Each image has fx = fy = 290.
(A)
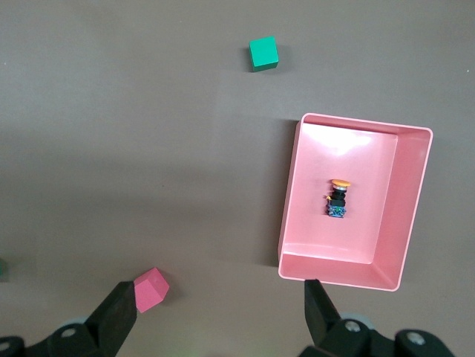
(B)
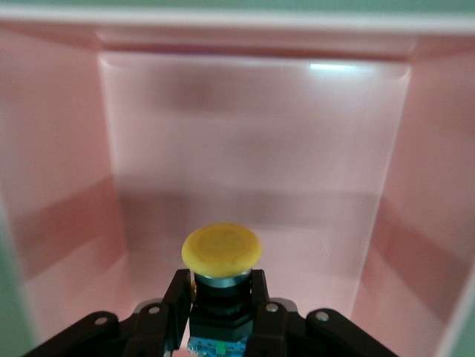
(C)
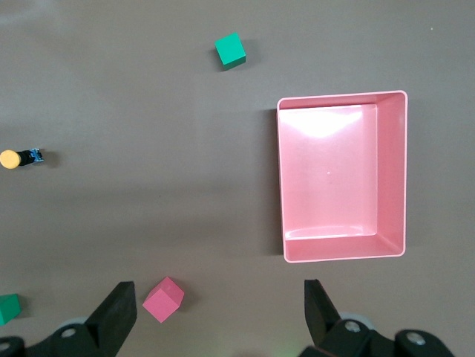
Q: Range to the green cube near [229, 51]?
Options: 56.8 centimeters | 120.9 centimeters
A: 56.8 centimeters
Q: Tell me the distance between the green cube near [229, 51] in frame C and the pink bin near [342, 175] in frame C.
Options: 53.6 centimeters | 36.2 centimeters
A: 36.2 centimeters
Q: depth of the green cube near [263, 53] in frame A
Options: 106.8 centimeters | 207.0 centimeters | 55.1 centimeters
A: 55.1 centimeters
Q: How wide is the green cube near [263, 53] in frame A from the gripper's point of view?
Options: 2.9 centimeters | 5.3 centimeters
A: 5.3 centimeters
